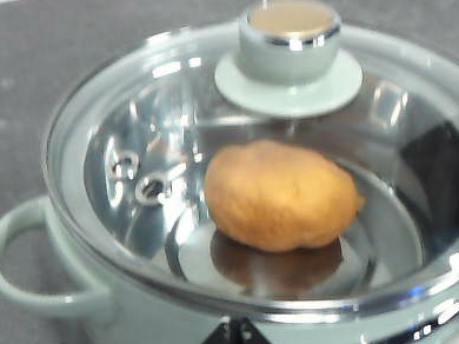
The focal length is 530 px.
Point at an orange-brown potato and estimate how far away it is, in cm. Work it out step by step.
Location: (278, 197)
Endpoints: (205, 180), (354, 216)
Apparent span = √((354 - 205)² + (216 - 180)²) = 153 px
Physical span ≈ 8.9 cm
Depth = focal length · physical span / apparent span = 530 · 8.9 / 153 = 30.8 cm
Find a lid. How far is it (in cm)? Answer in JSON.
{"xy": [434, 147], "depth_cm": 32.1}
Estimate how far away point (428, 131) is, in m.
0.324
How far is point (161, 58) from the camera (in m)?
0.336
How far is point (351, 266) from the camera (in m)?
0.358
